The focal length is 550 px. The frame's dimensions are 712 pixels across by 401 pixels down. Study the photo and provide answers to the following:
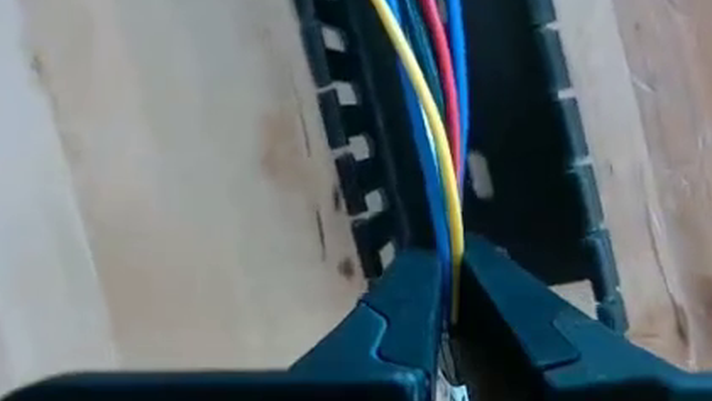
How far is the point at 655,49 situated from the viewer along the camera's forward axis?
0.456 feet

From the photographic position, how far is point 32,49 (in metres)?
0.187

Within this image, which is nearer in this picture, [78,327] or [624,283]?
[624,283]

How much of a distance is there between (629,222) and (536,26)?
0.197 ft

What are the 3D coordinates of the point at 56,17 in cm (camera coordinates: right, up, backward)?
(-9.8, 6.0, -18.3)

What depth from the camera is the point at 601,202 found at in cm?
14.8

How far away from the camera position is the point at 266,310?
0.587 feet

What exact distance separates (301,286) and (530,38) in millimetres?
101

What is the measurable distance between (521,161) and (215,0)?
105 millimetres

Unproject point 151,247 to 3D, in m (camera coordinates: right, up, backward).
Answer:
(-0.067, -0.015, -0.186)

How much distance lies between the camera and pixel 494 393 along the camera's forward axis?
74mm

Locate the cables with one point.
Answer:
(421,46)

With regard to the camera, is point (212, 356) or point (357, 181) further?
point (212, 356)

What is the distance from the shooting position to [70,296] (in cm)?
19.7

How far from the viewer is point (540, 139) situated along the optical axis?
0.148 metres

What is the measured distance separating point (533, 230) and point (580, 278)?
0.019 metres

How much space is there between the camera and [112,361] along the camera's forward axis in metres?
0.196

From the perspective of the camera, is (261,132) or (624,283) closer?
(624,283)
